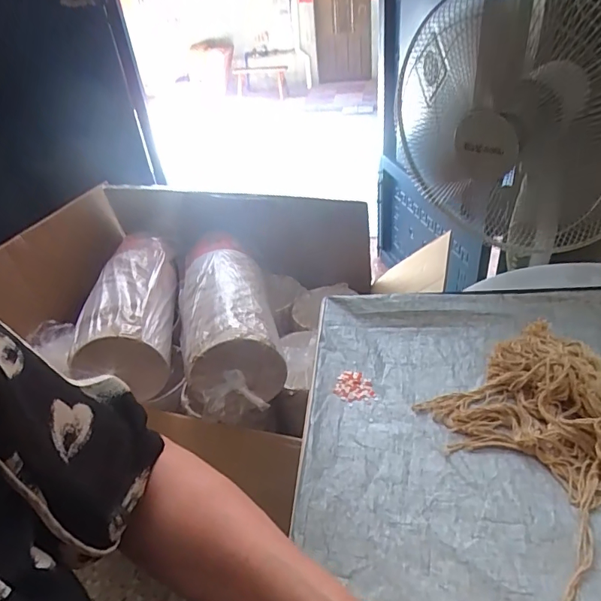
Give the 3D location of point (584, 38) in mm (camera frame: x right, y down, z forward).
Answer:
(734, -678, 1196)

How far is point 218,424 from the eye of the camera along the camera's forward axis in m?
0.796

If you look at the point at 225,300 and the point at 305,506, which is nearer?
the point at 305,506

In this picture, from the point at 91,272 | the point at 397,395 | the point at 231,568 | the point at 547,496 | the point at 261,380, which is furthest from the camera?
the point at 91,272

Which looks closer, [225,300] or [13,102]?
[225,300]

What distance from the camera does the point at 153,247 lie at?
3.197ft

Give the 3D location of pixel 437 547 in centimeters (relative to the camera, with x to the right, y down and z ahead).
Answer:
(12.8, 23.0, 43.0)

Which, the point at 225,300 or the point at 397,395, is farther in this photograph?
the point at 225,300

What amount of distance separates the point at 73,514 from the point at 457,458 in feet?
1.244

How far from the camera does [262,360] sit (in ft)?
2.462

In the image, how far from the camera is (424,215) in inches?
60.55

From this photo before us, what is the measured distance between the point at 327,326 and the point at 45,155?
5.463 ft

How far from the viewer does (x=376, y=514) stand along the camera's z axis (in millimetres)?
461

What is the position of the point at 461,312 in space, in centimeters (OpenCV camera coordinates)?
(23.2, 1.8, 66.6)

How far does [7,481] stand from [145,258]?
2.370 feet

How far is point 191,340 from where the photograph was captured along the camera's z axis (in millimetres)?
771

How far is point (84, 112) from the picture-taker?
1.702 meters

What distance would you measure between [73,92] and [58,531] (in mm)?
1783

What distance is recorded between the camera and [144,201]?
44.00 inches

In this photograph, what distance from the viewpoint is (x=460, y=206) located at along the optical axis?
3.244ft

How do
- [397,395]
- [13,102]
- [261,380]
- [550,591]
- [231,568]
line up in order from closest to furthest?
1. [231,568]
2. [550,591]
3. [397,395]
4. [261,380]
5. [13,102]

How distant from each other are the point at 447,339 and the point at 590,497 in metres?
0.254

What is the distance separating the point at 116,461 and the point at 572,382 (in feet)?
1.567
